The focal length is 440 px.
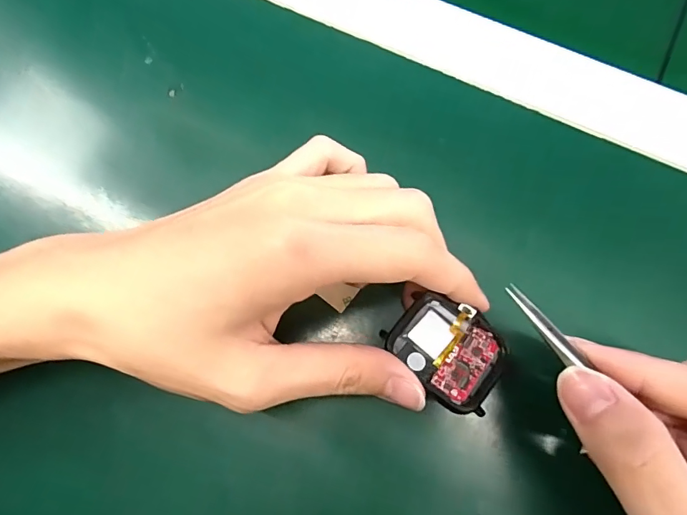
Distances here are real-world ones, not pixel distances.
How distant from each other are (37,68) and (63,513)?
0.715 meters

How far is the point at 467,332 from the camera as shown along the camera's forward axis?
17.9 cm

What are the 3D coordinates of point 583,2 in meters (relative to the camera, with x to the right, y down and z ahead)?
(0.728, -0.775, 1.323)

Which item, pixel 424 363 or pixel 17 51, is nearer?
pixel 424 363

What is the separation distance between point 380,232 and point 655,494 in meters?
0.107

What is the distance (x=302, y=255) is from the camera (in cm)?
13.8

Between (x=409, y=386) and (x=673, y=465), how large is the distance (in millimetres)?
80

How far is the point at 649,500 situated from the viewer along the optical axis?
11.8 centimetres

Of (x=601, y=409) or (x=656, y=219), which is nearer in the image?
(x=601, y=409)

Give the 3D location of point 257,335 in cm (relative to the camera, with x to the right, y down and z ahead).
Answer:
(-3.1, 2.8, 16.0)

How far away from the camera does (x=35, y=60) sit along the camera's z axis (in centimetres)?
66.6

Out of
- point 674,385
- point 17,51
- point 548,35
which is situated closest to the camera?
point 674,385

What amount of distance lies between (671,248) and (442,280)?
15.6cm

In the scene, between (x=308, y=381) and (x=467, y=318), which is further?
(x=467, y=318)

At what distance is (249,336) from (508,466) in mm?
158

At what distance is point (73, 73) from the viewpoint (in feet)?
2.335

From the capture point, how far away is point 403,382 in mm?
164

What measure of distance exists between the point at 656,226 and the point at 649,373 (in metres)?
0.136

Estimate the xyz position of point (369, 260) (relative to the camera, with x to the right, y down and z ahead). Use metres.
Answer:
(0.009, 0.001, 0.149)

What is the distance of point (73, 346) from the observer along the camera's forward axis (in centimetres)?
15.8

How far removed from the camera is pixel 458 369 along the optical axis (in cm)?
17.2

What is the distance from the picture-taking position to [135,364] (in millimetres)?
155

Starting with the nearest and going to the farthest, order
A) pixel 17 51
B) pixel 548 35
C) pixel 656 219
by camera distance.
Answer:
pixel 656 219 → pixel 17 51 → pixel 548 35
